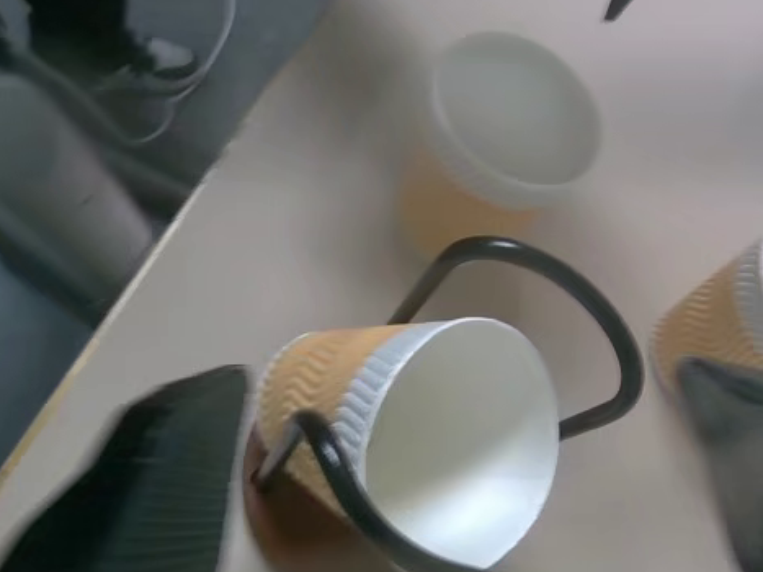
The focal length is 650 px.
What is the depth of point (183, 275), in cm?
26.5
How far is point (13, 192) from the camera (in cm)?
35.3
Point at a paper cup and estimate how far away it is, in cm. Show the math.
Position in the image: (476, 468)
Edge pixels: (308, 334), (549, 490)
Apparent size = sqrt((549 - 308)^2 + (490 - 334)^2) = 287 px
Actual size ≈ 8.8 cm
Distance from the camera = focal length * actual size / apparent size = 650 * 8.8 / 287 = 19.9 cm
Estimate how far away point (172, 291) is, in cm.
26.2
